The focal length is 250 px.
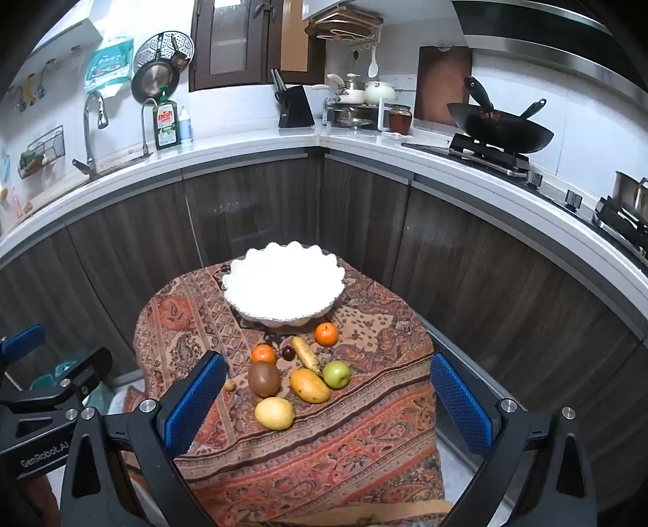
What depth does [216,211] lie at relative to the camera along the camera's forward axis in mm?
683

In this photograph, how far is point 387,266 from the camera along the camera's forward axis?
67.8 cm

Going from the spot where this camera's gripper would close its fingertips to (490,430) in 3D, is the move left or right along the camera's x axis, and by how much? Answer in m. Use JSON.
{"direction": "right", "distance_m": 0.051}

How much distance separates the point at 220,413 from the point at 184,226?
0.540 meters

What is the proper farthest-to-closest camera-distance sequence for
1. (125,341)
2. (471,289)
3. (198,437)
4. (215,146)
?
(125,341) > (215,146) > (471,289) > (198,437)

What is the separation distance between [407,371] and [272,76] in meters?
1.297

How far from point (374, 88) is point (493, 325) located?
1.102 metres

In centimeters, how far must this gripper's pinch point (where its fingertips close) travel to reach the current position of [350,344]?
38.7

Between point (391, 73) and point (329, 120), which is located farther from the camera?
point (329, 120)

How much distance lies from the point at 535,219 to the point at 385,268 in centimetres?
44.1

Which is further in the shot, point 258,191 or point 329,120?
point 329,120

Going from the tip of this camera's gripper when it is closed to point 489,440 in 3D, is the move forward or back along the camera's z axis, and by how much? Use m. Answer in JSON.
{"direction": "back", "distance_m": 0.075}

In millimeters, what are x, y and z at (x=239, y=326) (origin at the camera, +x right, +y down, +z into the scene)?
(-196, 106, 525)

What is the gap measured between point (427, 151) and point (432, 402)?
54.1 centimetres

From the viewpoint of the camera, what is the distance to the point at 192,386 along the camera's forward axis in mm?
80

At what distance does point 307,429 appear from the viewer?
0.351 m

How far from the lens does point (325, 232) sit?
90.6cm

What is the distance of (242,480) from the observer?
0.265 metres

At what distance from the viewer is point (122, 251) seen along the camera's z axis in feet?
1.818

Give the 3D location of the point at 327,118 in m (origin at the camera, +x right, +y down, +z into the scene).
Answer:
(-0.004, -0.877, 1.174)

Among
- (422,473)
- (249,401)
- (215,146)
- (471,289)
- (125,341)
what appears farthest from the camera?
(125,341)

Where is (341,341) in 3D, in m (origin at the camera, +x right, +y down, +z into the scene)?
(0.028, 0.128, 0.506)

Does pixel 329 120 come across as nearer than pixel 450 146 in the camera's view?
No

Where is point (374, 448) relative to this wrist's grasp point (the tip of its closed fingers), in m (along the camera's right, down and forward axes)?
(0.068, 0.219, 0.181)

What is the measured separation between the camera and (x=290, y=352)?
0.460m

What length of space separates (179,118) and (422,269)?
112.4cm

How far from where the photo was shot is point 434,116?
0.855 metres
